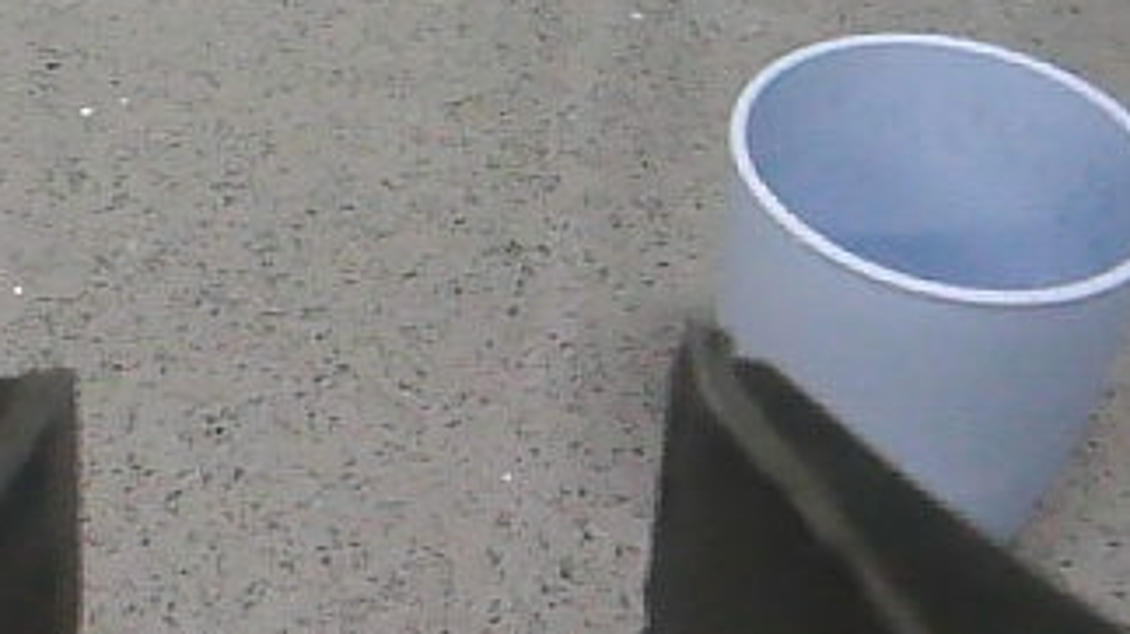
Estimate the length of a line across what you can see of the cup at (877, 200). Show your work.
True span ≈ 7.9 cm
Opposite edges: (736, 106), (1114, 358)
Apparent span = √((1114 - 736)² + (358 - 106)²) = 454 px
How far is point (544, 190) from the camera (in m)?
0.473
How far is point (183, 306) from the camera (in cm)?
43.6
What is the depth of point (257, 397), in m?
0.411
